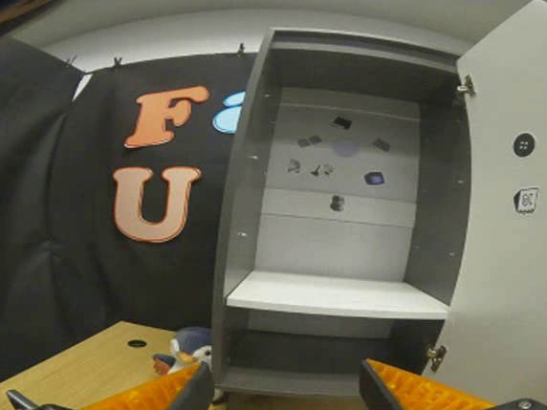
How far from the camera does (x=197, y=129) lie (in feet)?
2.974

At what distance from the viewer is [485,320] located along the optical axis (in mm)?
302

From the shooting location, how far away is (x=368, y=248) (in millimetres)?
712

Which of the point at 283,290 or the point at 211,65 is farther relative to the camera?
the point at 211,65

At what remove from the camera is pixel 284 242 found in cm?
72.7

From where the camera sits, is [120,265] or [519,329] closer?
[519,329]

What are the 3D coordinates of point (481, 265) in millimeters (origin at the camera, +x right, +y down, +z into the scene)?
(291, 84, 346)

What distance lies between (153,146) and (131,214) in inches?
9.87

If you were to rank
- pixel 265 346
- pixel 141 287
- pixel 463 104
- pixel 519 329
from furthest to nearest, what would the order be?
pixel 141 287 → pixel 265 346 → pixel 463 104 → pixel 519 329

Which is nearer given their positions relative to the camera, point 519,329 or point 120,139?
point 519,329

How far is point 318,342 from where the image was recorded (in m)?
0.668

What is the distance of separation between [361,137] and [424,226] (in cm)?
30.1

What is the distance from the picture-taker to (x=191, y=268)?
0.867 metres

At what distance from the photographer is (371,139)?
74.8 cm

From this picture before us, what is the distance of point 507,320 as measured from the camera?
0.838 feet

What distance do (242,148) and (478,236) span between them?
0.372 metres

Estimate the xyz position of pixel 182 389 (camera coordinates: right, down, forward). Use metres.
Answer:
(-0.040, 0.085, 0.101)

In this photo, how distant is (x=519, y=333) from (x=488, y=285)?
0.327 ft

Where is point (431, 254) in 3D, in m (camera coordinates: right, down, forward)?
(0.326, 0.107, 0.559)

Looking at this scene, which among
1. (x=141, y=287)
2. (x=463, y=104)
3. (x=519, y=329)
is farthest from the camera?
(x=141, y=287)

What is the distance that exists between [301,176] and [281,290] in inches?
13.50

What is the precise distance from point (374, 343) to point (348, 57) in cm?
76.9

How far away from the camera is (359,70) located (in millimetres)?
610
